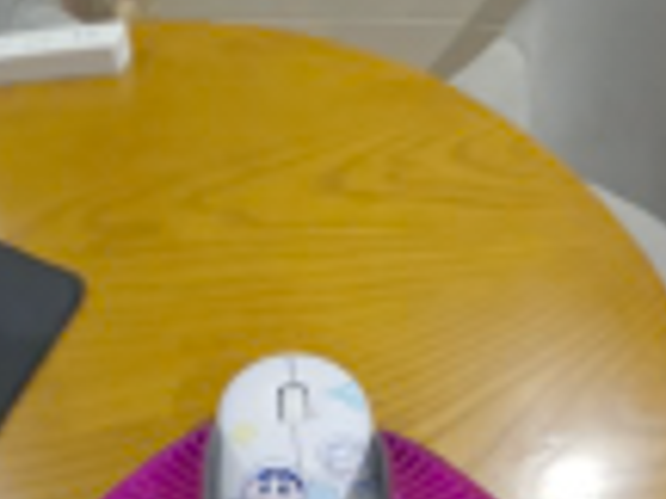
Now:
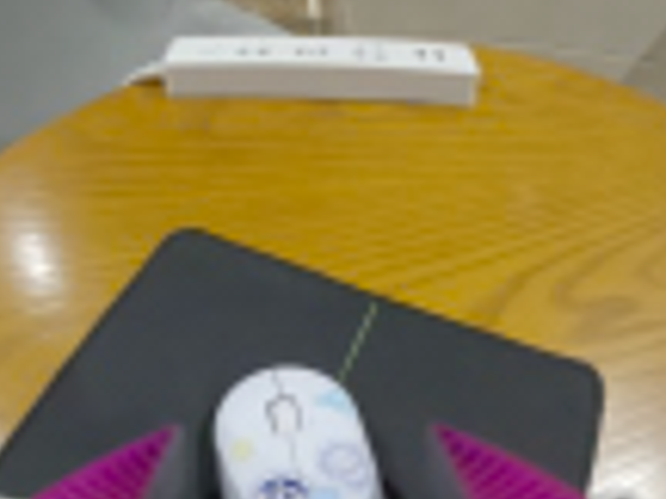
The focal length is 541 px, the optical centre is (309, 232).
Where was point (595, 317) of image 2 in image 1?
[112, 237]
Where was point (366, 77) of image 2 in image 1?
[34, 61]
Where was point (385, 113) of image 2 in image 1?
[44, 89]
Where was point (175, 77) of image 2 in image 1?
out of view
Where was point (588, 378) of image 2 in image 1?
[71, 284]
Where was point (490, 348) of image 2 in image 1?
[6, 257]
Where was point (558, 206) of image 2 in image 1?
[139, 148]
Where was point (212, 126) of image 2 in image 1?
out of view
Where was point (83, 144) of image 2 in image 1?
out of view
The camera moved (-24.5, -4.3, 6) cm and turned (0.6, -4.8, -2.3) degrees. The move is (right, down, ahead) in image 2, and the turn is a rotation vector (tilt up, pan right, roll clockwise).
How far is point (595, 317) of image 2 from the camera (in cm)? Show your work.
Same point in image 1: (112, 237)
Lens distortion: too large to triangulate
Estimated depth ≈ 25.9 cm
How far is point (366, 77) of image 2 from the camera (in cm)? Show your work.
Same point in image 1: (34, 61)
Lens distortion: too large to triangulate
Estimated depth ≈ 38.0 cm
